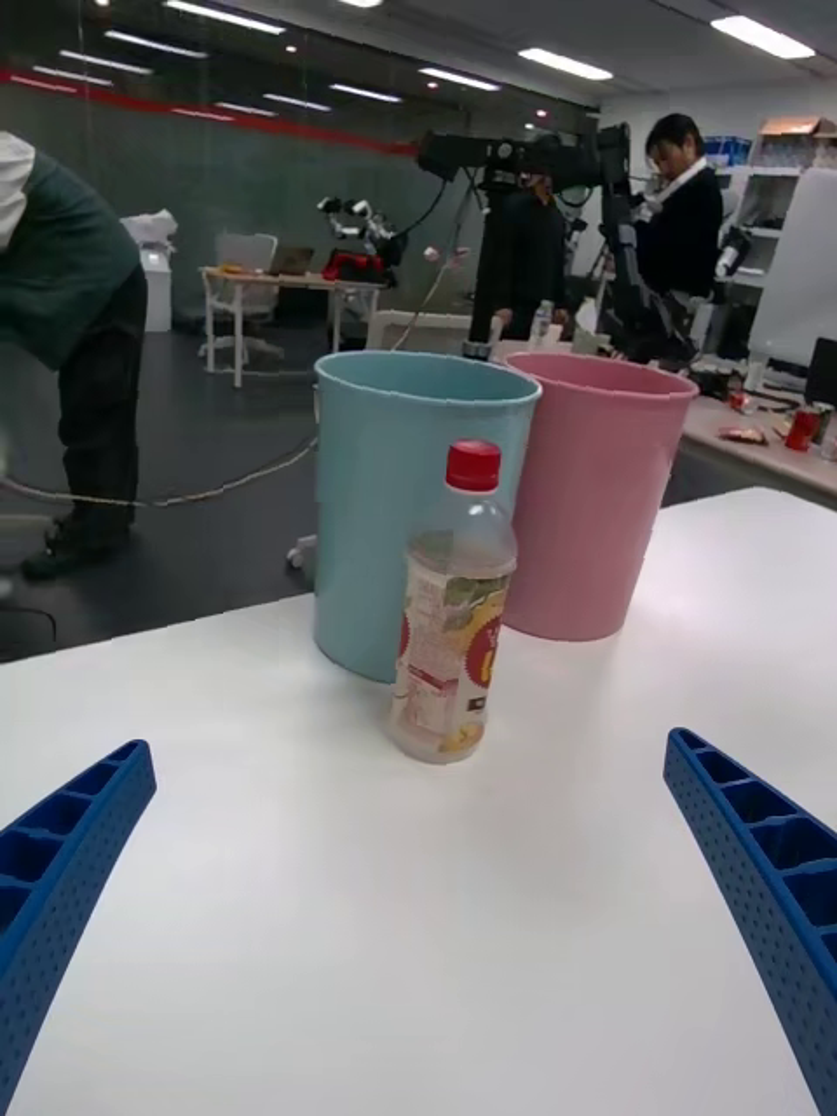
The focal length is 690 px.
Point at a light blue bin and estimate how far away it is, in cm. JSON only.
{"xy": [407, 504], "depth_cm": 45.6}
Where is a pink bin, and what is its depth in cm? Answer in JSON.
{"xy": [592, 490], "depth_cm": 54.1}
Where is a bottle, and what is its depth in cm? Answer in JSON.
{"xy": [454, 611], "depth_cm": 40.2}
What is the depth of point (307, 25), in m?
5.957
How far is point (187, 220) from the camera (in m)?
6.230
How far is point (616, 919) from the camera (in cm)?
35.0
